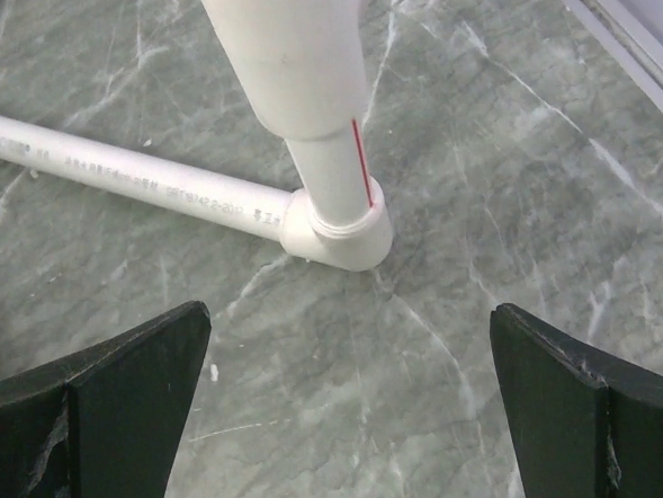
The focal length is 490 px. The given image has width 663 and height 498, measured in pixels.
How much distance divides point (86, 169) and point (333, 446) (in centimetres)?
19.5

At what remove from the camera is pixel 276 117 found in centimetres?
13.1

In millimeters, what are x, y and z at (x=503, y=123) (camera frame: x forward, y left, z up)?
(258, -93, 68)

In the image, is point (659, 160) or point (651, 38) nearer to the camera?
point (659, 160)

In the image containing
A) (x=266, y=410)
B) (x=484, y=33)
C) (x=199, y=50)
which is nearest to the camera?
(x=266, y=410)

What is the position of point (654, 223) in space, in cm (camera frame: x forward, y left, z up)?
(21.8, -15.2, 1.2)

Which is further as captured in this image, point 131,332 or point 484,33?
point 484,33

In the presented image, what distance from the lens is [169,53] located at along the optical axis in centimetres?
34.0

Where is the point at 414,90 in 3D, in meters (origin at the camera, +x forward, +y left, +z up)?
(0.281, -0.049, 0.092)

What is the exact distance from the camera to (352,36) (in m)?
0.12

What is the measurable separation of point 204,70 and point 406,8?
0.449ft

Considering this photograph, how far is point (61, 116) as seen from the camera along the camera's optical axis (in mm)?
337

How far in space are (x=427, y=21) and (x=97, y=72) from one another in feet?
0.74

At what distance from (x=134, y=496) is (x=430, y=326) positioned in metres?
0.15

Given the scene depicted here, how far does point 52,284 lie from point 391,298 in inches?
7.50

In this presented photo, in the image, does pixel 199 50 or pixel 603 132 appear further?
pixel 199 50

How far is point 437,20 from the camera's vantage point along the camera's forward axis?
29.8 cm

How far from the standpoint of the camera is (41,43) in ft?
1.23

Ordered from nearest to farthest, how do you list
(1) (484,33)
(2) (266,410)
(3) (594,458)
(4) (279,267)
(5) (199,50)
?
(3) (594,458), (2) (266,410), (4) (279,267), (1) (484,33), (5) (199,50)

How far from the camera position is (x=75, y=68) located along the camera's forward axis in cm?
35.4

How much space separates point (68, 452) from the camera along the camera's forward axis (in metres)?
0.08

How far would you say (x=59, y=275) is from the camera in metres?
0.28

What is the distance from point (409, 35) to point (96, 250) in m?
0.22
